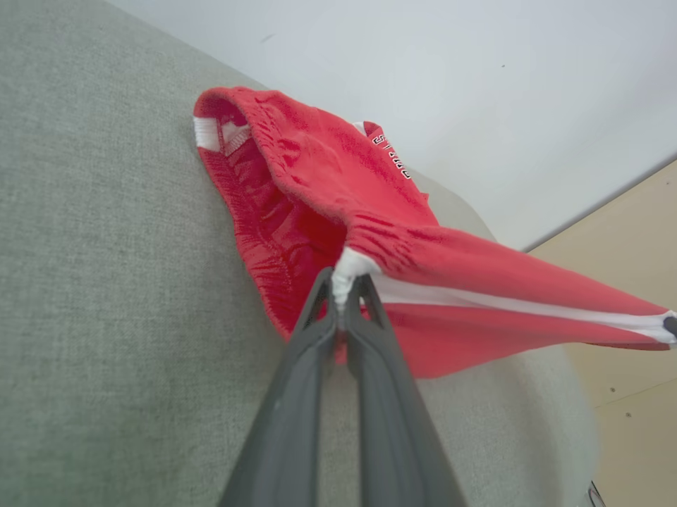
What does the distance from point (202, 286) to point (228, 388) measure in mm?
49

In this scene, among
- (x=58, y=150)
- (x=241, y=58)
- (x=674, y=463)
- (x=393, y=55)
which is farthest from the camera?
(x=674, y=463)

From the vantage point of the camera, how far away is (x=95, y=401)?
0.113 m

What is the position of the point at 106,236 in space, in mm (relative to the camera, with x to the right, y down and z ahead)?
(-99, -7, 145)

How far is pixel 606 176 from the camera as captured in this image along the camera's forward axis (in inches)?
40.73

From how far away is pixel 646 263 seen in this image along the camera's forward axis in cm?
98.5

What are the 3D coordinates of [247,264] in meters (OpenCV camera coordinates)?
(-0.049, 0.006, 0.185)

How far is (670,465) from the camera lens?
2.748 ft

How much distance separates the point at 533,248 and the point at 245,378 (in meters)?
1.360

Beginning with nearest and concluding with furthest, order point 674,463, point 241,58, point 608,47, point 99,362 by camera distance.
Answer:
point 99,362 < point 241,58 < point 608,47 < point 674,463

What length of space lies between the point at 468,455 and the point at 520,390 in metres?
0.162

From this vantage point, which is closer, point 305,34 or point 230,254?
point 230,254

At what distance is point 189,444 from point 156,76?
0.771 ft

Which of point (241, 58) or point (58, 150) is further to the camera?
point (241, 58)

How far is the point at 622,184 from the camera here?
3.573 feet

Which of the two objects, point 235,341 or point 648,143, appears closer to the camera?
point 235,341

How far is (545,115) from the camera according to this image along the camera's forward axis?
76.0 cm

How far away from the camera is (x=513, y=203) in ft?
3.304

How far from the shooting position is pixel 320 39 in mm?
505

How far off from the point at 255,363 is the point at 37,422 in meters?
0.083

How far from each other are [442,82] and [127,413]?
677 millimetres

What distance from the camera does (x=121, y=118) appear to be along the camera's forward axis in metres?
0.188

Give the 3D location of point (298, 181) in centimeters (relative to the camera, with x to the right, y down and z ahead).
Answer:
(-2.0, -3.6, 17.5)
